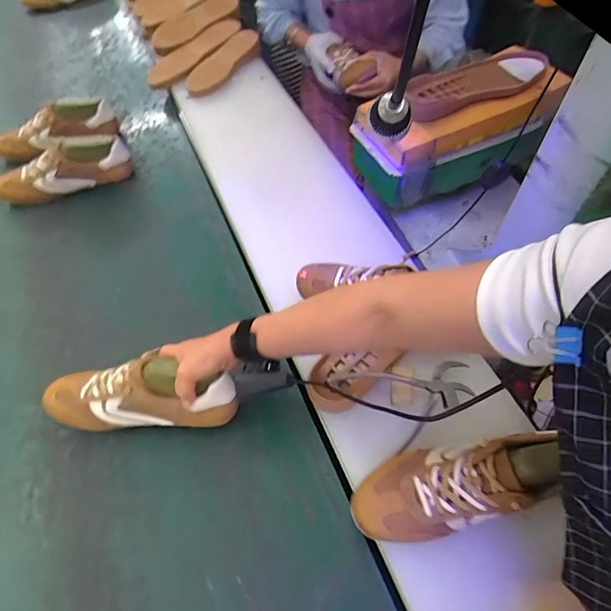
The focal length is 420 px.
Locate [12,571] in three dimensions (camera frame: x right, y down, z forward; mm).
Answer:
(-371, 337, 531)

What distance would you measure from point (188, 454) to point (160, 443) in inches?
1.68

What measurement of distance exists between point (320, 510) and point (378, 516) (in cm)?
13.9

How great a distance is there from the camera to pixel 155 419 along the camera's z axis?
1.882 feet

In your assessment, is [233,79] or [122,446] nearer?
[122,446]

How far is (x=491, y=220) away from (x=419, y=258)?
21.6 cm

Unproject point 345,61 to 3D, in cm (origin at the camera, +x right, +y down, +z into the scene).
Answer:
(9.3, -56.8, 97.6)

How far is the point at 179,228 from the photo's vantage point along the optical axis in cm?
82.9

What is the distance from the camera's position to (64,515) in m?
0.559

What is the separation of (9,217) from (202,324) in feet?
1.787

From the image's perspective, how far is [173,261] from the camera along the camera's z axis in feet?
2.608

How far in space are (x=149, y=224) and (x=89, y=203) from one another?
168 mm

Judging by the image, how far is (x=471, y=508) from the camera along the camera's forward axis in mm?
440

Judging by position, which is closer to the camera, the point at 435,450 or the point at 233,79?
the point at 435,450

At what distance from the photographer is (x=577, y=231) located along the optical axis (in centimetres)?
25.5

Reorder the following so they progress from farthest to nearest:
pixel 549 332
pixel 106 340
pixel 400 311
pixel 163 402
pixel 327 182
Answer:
pixel 327 182
pixel 106 340
pixel 163 402
pixel 400 311
pixel 549 332

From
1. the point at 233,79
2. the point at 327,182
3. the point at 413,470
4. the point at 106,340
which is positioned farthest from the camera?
the point at 233,79

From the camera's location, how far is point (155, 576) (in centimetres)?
52.6

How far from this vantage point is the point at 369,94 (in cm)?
97.7

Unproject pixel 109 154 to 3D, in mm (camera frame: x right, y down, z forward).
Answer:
(-409, -315, 875)

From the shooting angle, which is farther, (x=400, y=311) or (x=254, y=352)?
(x=254, y=352)

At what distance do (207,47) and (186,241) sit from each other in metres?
0.717

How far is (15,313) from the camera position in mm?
746
